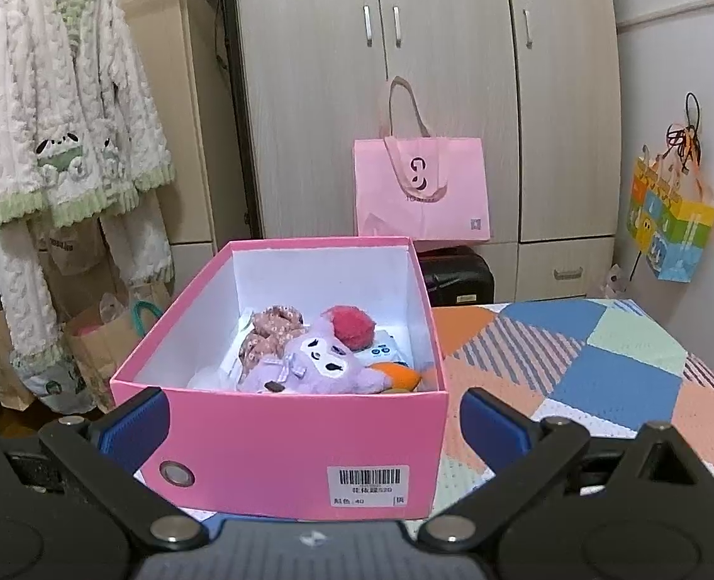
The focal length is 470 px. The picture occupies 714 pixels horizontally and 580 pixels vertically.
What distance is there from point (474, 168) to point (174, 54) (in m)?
0.838

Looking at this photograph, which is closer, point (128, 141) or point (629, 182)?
point (128, 141)

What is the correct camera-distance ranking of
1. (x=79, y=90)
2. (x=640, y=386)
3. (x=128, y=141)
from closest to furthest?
(x=640, y=386) < (x=79, y=90) < (x=128, y=141)

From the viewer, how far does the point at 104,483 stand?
0.217 ft

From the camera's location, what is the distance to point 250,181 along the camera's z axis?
1.211 meters

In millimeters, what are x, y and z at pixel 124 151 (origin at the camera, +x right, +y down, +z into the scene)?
(-564, -342, 1014)

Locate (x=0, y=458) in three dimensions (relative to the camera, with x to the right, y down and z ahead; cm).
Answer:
(-6.7, 3.3, 6.6)

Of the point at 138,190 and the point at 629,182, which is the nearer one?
the point at 138,190

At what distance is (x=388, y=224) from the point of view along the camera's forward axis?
106.0 centimetres

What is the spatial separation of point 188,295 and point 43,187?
624 millimetres

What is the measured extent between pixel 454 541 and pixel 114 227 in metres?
1.266

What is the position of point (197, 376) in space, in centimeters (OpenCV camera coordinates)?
(-14.0, 7.7, 39.5)

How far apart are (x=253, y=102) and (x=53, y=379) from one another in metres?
0.912

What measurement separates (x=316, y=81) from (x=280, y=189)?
28.6 cm

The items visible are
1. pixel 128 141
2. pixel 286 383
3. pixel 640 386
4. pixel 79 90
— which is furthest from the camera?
pixel 128 141

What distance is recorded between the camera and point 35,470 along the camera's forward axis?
0.244 feet

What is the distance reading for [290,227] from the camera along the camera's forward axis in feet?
3.909

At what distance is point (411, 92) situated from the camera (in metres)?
1.080

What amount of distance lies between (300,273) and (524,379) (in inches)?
10.35

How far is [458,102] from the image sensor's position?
3.597 ft

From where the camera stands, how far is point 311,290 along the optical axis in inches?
20.52

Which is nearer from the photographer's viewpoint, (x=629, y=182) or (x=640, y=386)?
(x=640, y=386)

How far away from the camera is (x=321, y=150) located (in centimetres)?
112.1
